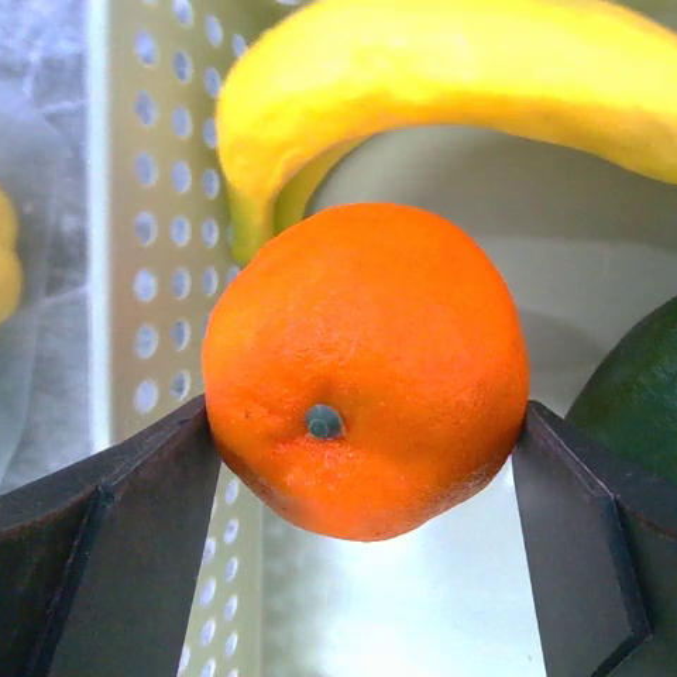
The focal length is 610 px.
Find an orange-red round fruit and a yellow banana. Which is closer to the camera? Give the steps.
Orange-red round fruit: at (364, 358), depth ~ 11.1 cm
Yellow banana: at (569, 74), depth ~ 13.3 cm
Comparison: 11.1 < 13.3
Closer: orange-red round fruit
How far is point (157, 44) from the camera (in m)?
0.15
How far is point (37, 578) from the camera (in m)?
0.07
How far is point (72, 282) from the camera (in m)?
0.24
